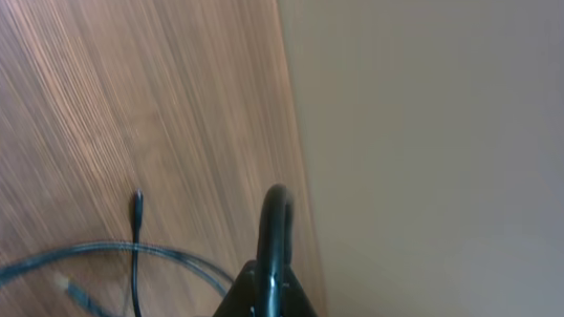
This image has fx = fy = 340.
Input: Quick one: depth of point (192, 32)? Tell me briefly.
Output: Maybe 40.2 centimetres.
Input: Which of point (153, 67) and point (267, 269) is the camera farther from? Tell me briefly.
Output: It would be point (153, 67).
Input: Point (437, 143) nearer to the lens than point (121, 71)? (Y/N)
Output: N
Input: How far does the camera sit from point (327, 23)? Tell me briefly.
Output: Depth: 52.4 centimetres.
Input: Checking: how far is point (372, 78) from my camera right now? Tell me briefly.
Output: Approximately 52.7 centimetres.
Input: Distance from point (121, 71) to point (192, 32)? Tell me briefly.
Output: Best guess: 11.0 centimetres.
